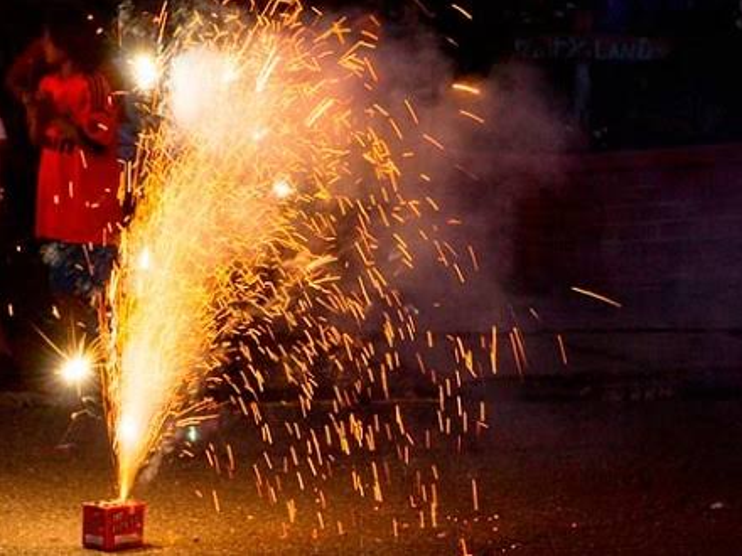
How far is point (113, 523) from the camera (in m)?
6.406
